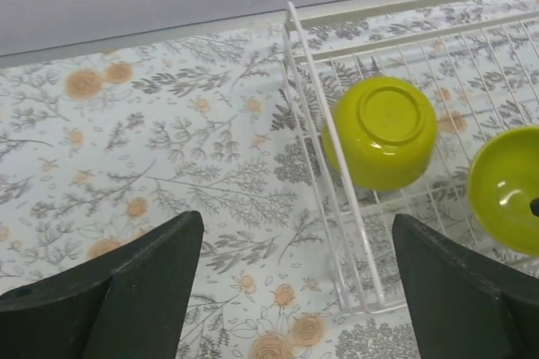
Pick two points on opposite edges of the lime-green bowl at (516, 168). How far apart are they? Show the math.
Real span ≈ 10.9 cm
Opposite edges: (525, 127), (527, 254)
Apparent span = √((527 − 525)² + (254 − 127)²) = 127 px
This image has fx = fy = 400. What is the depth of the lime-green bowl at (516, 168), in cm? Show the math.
Depth = focal length × real span ÷ apparent span = 400 × 10.9 ÷ 127 = 34.3 cm
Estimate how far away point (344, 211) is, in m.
0.41
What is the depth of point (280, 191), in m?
0.42
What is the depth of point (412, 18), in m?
0.51
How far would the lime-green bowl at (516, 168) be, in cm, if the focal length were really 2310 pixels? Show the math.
Depth = focal length × real span ÷ apparent span = 2310 × 10.9 ÷ 127 = 198.3 cm
